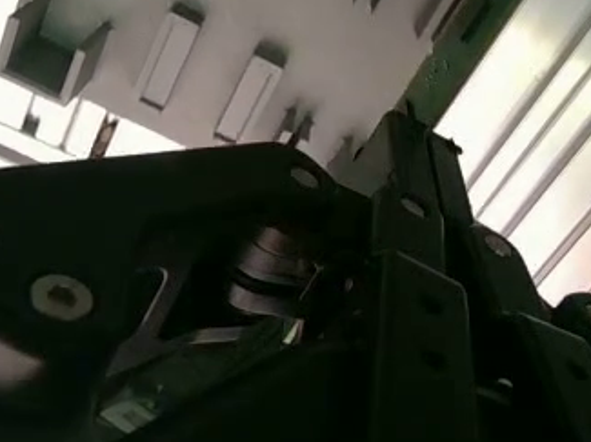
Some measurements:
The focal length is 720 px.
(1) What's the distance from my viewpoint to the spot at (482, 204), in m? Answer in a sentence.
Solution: The distance between the lens and the spot at (482, 204) is 0.430 meters.
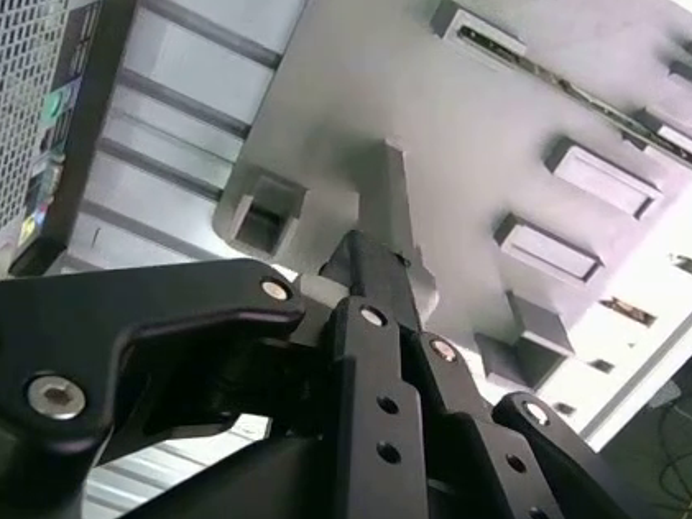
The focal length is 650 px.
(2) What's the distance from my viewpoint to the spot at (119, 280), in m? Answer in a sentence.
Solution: The distance between the lens and the spot at (119, 280) is 0.097 meters.
